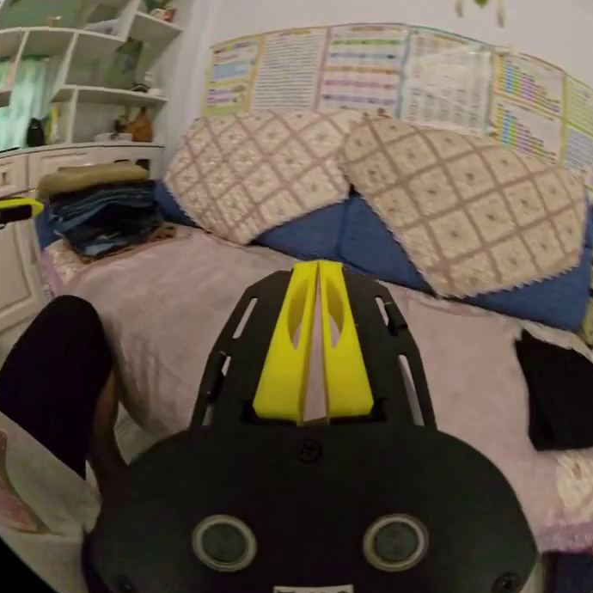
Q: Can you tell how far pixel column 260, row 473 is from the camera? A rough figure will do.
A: Roughly 5 centimeters.
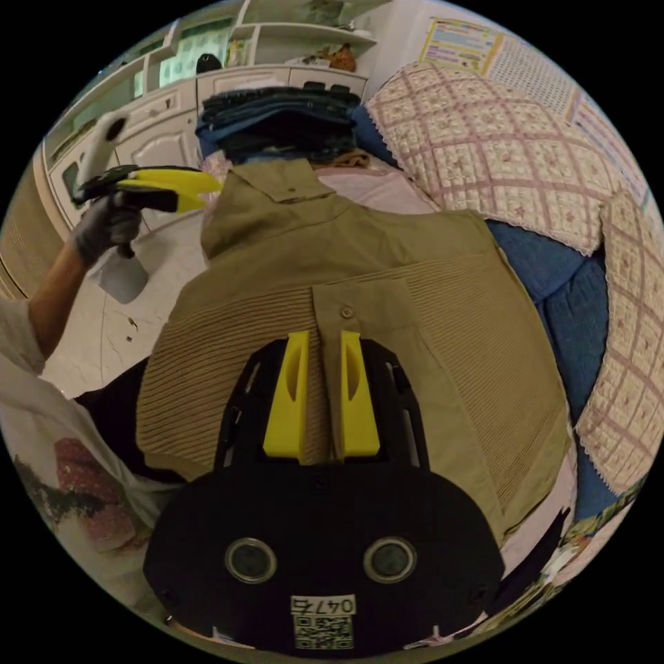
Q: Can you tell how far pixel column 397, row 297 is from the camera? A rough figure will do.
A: Roughly 31 centimeters.
